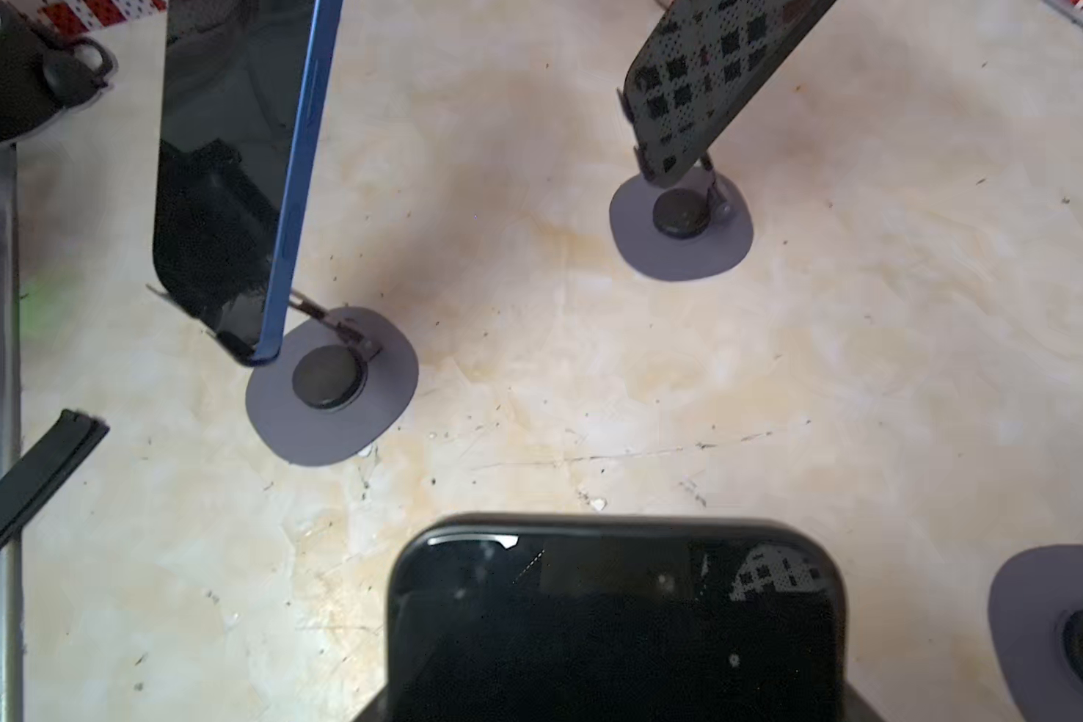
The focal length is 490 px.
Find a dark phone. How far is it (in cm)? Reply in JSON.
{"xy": [617, 661], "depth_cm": 7.5}
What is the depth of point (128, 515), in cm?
23.2
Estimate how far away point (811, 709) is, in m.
0.08
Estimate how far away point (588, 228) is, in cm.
29.4
